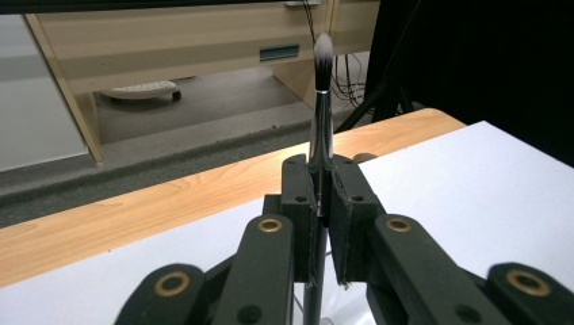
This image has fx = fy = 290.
- Judging by depth only, is the brush near (321, 127) nearer to the viewer than the surface at (492, 114)?
- Yep.
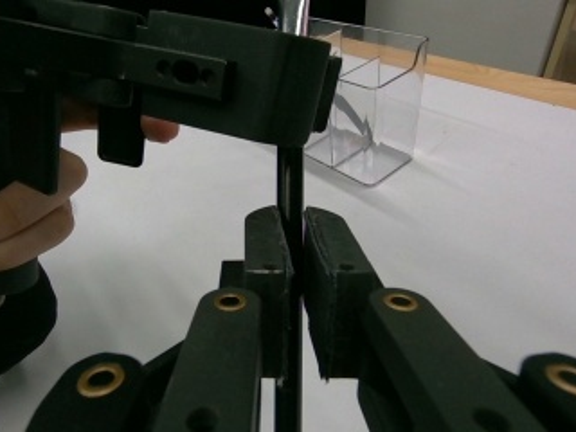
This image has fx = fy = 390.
- Judging by depth only, is the thin black shaft near (290, 193) nearer to the viewer than the surface at (549, 62)?
- Yep.
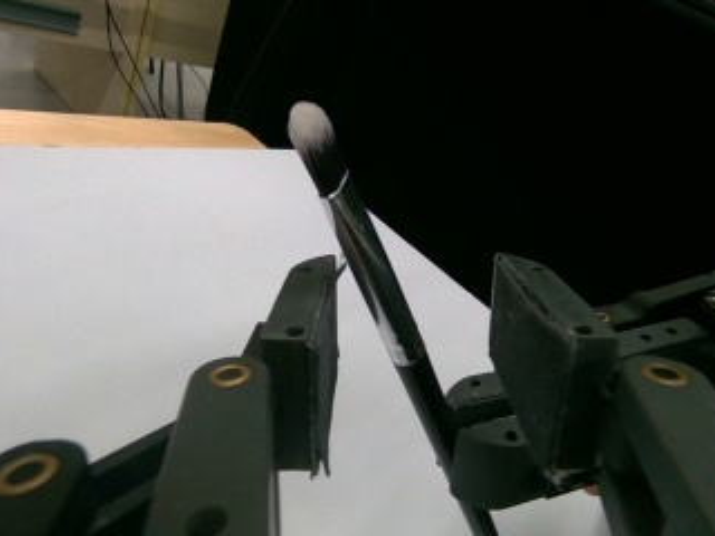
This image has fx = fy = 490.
- Judging by depth only, is the makeup brush near (369, 262) nearer to the viewer than the surface at (166, 333)?
- Yep.
